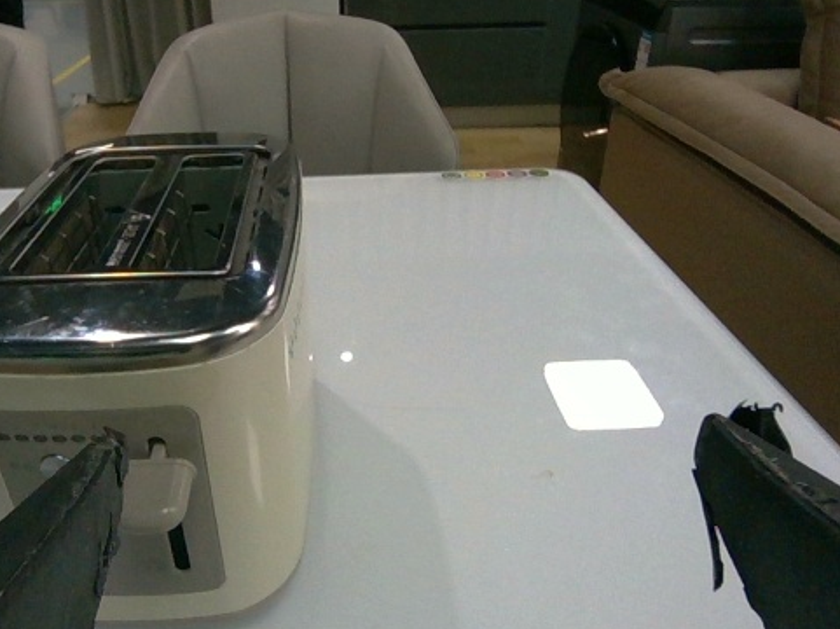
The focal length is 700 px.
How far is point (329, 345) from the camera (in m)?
0.575
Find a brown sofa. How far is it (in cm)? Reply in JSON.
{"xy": [760, 152], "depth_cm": 123.7}
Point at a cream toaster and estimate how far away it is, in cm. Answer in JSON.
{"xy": [131, 381], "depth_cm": 25.4}
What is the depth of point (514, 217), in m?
0.776
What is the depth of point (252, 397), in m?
0.277
